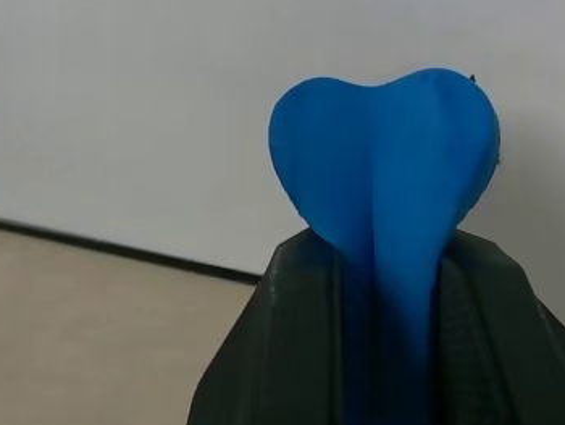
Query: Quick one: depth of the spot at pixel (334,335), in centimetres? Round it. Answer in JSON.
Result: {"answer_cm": 7}
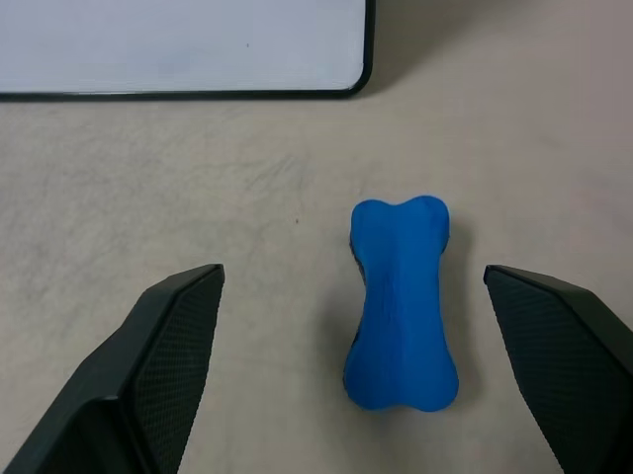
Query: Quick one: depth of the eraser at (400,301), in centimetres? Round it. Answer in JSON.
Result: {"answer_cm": 12}
